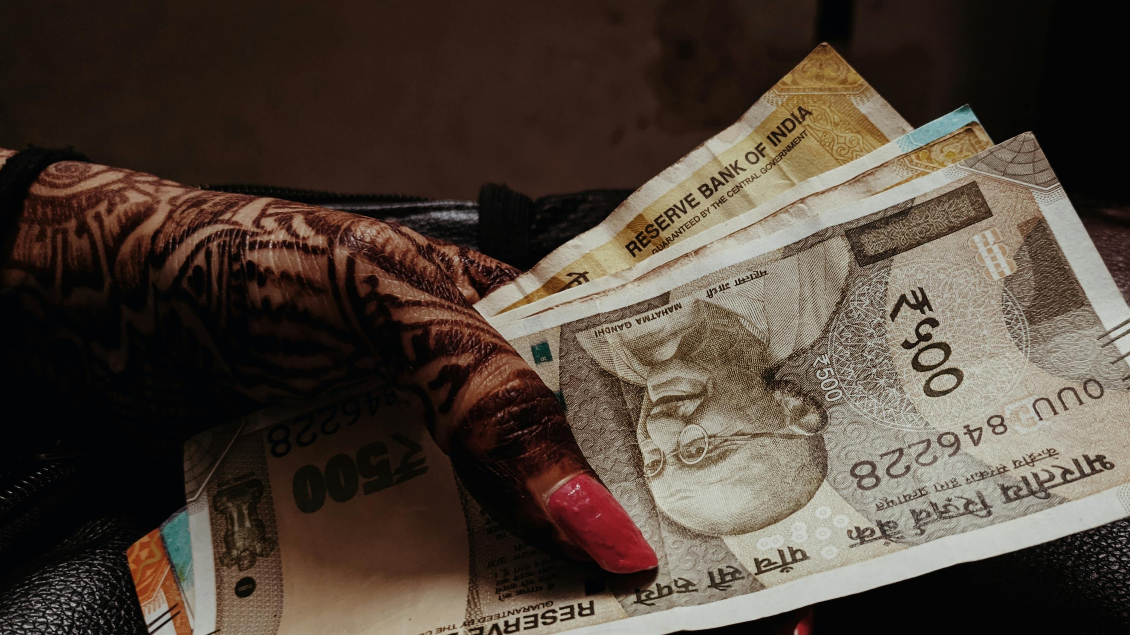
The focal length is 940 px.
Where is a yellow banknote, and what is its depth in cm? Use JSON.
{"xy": [726, 175], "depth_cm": 15.9}
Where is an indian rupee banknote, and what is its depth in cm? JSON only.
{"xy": [709, 455], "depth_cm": 13.2}
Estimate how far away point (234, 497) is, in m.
0.135
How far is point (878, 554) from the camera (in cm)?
11.9
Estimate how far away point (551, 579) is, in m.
0.122
